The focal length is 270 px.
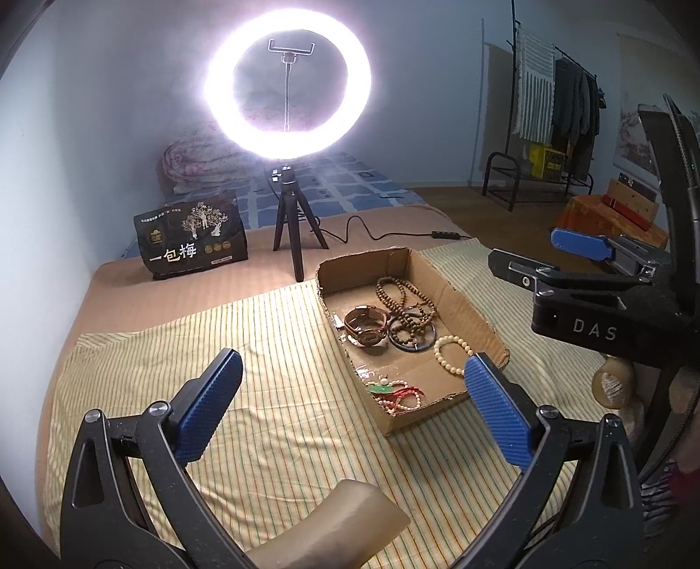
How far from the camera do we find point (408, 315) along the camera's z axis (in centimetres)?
35.9

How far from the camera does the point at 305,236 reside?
0.615 metres

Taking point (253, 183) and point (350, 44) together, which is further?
point (253, 183)

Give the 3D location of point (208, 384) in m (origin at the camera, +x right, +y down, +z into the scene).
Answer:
(-0.049, 0.037, 0.078)

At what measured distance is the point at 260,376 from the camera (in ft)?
1.016

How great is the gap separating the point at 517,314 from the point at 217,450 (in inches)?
18.84

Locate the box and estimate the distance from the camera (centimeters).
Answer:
(363, 258), 42.6 centimeters

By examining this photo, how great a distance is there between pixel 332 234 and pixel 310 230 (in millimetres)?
63

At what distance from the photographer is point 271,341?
361mm

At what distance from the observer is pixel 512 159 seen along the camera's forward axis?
58.18 inches

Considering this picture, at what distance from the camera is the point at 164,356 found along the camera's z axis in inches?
12.57

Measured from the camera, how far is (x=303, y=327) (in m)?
0.382

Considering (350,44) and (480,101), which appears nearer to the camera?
(350,44)

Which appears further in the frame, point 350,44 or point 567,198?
point 567,198

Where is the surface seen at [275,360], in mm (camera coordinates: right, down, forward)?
(-98, 110, 333)

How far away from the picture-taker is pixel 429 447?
235mm

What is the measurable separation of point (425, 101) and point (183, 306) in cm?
191.5

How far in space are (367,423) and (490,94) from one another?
2.388m
